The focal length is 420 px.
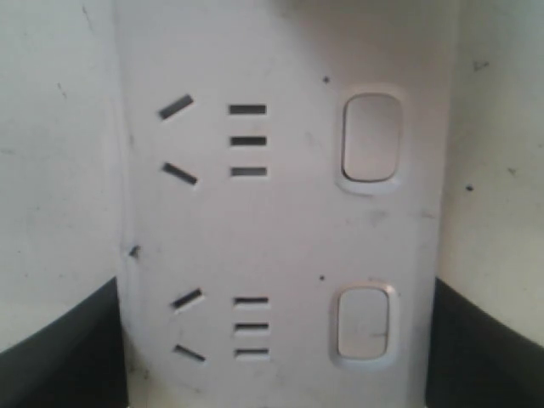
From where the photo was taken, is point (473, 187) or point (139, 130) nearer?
point (139, 130)

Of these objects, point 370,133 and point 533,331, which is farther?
point 533,331

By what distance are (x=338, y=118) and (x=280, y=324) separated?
4.3cm

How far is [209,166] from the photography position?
7.4cm

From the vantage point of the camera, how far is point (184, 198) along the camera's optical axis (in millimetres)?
77

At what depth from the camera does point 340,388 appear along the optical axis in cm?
8.9

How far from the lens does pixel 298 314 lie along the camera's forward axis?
0.084 m

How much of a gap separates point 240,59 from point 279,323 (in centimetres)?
5.2

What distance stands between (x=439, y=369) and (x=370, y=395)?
1.5cm

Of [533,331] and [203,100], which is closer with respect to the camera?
[203,100]

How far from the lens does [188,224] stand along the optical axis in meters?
0.081

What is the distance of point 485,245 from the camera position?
0.362 ft

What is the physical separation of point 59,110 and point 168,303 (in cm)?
5.8

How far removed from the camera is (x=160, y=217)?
0.080m

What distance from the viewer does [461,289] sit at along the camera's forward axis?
11.3cm

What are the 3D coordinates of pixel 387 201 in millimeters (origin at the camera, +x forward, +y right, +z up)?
(79, 22, -3)

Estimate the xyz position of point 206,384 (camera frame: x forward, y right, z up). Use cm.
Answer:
(8.9, -1.4, -4.2)

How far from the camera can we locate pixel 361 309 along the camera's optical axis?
0.085 meters

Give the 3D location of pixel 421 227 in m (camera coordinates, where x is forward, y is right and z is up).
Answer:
(0.082, 0.029, -0.008)

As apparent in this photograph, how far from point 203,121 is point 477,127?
7.0cm

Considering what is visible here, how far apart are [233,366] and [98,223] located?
54 millimetres
